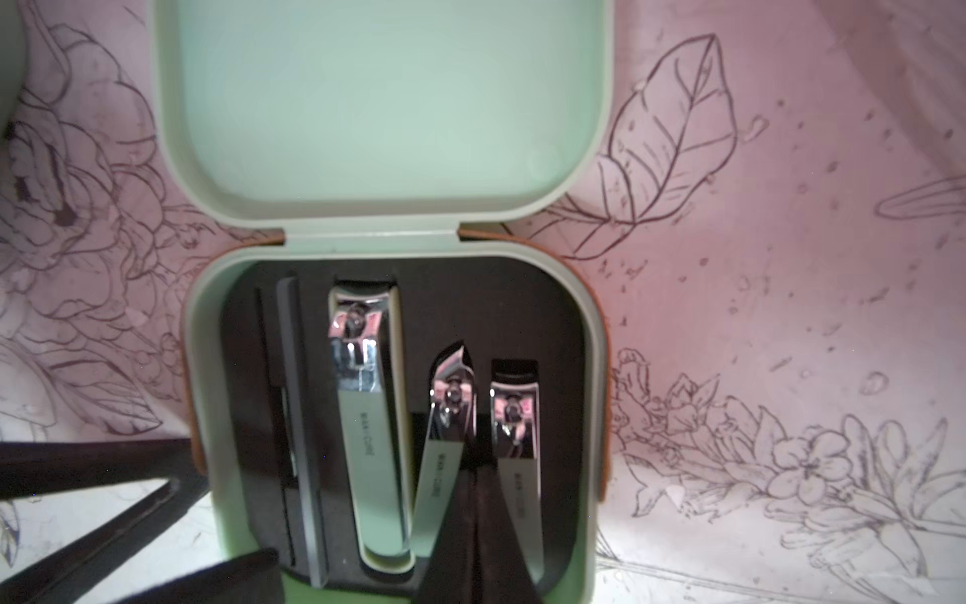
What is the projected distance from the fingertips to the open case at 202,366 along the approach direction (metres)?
0.011 metres.

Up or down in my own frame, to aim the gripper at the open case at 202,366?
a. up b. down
a. up

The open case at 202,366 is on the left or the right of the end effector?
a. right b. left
b. left

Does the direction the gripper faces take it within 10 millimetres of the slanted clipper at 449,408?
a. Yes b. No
b. No

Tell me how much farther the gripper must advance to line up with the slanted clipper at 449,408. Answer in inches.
0.2 inches.

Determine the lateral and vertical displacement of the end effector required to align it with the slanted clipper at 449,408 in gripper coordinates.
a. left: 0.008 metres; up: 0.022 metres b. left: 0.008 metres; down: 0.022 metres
a. left: 0.008 metres; up: 0.022 metres

